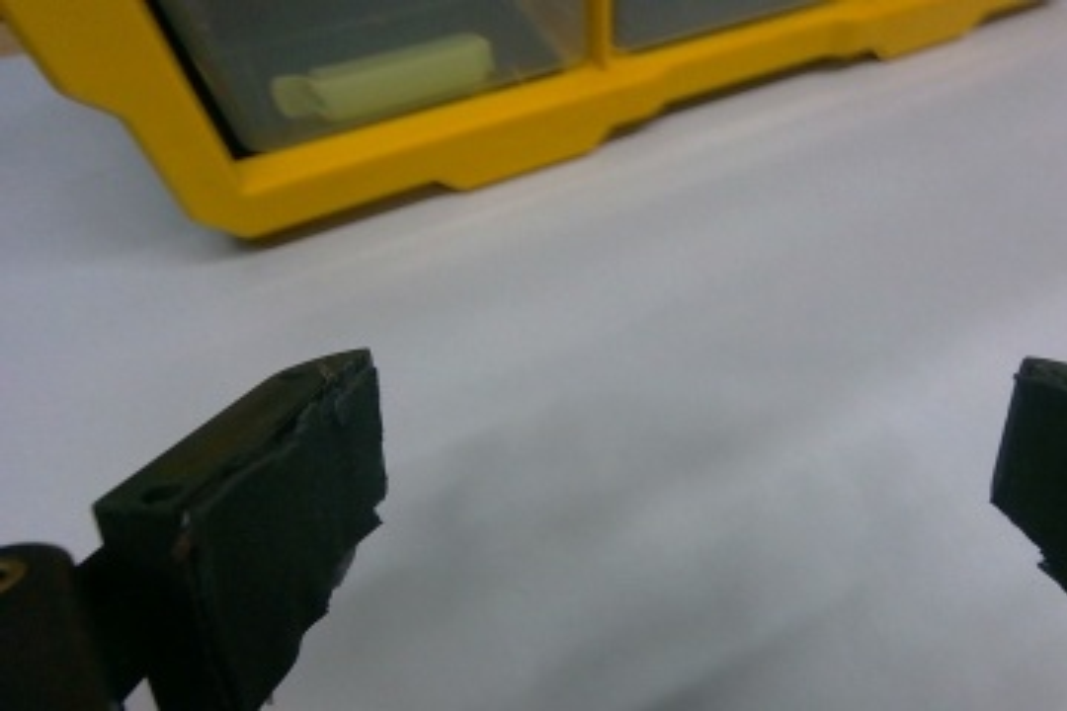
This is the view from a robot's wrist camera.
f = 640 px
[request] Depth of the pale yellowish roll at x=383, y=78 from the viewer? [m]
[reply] The depth is 0.188 m.
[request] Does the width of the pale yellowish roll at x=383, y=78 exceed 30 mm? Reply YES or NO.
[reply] NO
